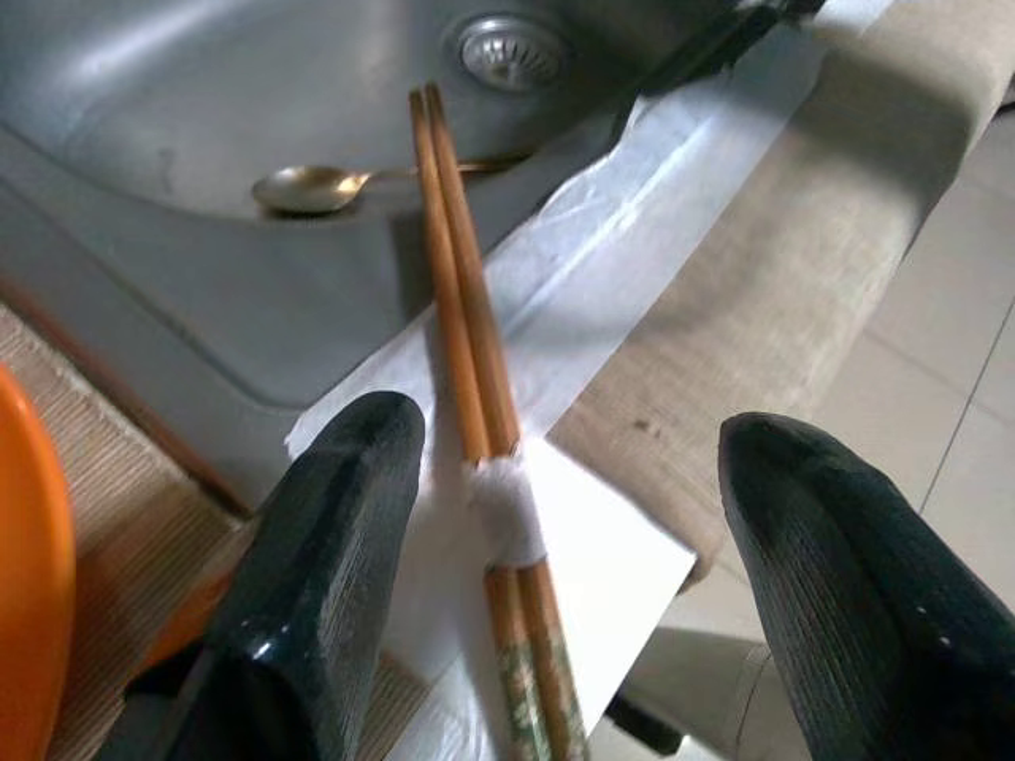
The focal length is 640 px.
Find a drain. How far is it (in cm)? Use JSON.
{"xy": [513, 54], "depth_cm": 52.3}
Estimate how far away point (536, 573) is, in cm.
14.0
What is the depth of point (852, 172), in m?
0.214
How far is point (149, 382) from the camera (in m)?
0.157
